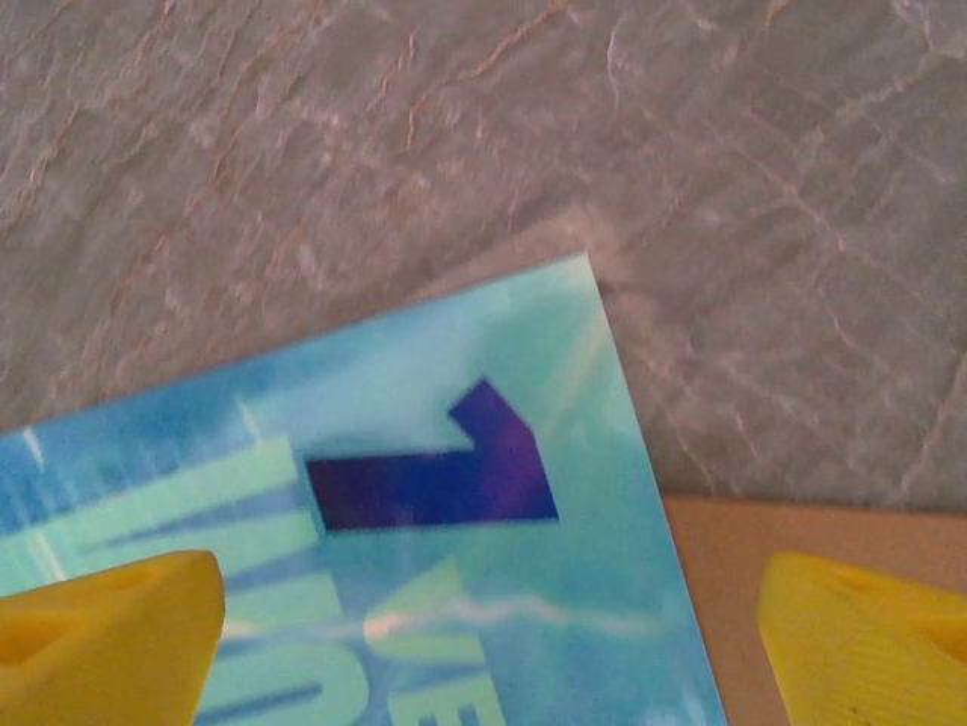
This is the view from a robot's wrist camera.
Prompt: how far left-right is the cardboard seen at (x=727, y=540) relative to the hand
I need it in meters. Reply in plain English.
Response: The left/right gap between the gripper fingers and the cardboard seen at (x=727, y=540) measures 0.050 meters to the right.

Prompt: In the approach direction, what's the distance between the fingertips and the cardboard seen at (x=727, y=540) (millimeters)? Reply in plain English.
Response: The forward offset of the cardboard seen at (x=727, y=540) from the gripper's fingertips along the gripper's pointing direction is 26 millimeters.

